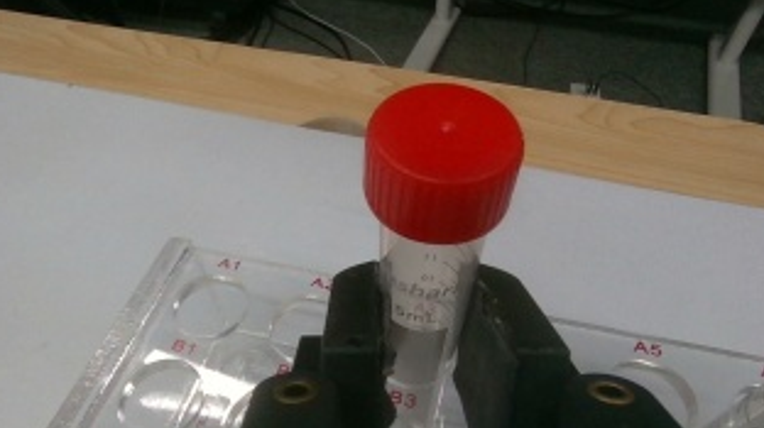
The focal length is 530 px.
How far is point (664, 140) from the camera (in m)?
0.292
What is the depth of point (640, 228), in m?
0.226
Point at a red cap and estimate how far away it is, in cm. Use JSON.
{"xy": [444, 130], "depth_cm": 5.5}
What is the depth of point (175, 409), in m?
0.108
